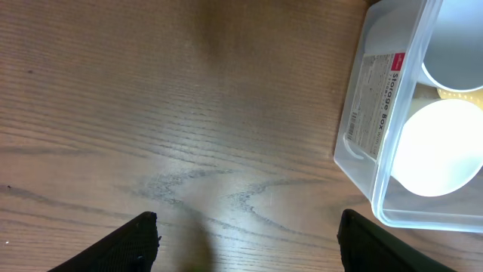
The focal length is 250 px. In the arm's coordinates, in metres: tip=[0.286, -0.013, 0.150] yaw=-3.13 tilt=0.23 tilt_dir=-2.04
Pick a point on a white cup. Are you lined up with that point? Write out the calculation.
White cup: at (438, 159)
Spot straight below the gripper: (225, 129)
Offset right in the image ≈ 0.158 m
Offset up in the image ≈ -0.005 m
Image right, in the arm's axes = (cos(yaw), sin(yaw)) = (cos(-3.13), sin(-3.13)) = (-1.000, -0.012)
Image up, in the arm's axes = (-sin(yaw), cos(yaw)) = (0.012, -1.000)
Move = offset right × image right + offset up × image up = 0.158 × (-1.000, -0.012) + (-0.005) × (0.012, -1.000) = (-0.158, 0.003) m
Goal = tip + move = (0.286, -0.013) + (-0.158, 0.003) = (0.128, -0.010) m
Distance to move = √((-0.158)² + 0.003²) = 0.158 m
Lined up (within 0.02 m)? 0.158 ≥ 0.02, so no
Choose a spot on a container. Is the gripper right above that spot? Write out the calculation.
Container: at (400, 23)
Spot straight below the gripper: (225, 129)
Offset right in the image ≈ 0.133 m
Offset up in the image ≈ 0.095 m
Image right, in the arm's axes = (cos(yaw), sin(yaw)) = (cos(-3.13), sin(-3.13)) = (-1.000, -0.012)
Image up, in the arm's axes = (-sin(yaw), cos(yaw)) = (0.012, -1.000)
Move = offset right × image right + offset up × image up = 0.133 × (-1.000, -0.012) + 0.095 × (0.012, -1.000) = (-0.132, -0.097) m
Goal = tip + move = (0.286, -0.013) + (-0.132, -0.097) = (0.154, -0.110) m
Distance to move = √((-0.132)² + (-0.097)²) = 0.164 m
Lined up (within 0.02 m)? 0.164 ≥ 0.02, so no
